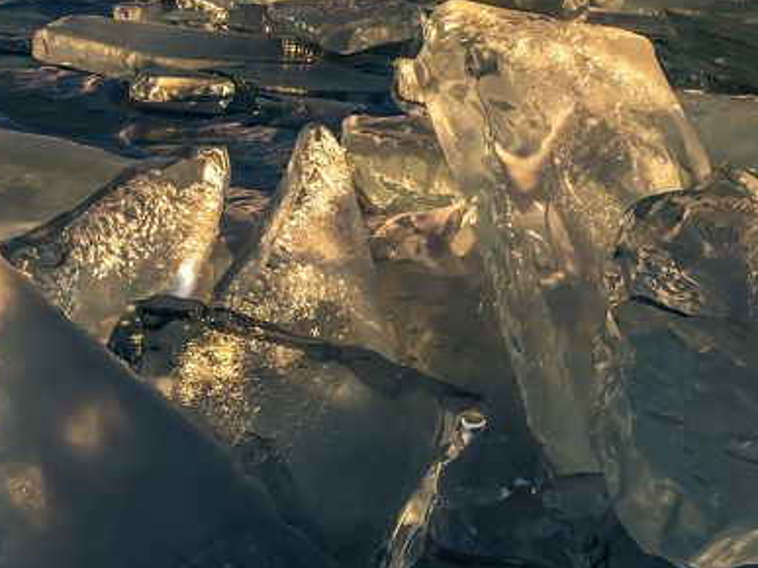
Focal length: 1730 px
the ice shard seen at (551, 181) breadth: 0.34 m.
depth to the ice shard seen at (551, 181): 2.30 m.
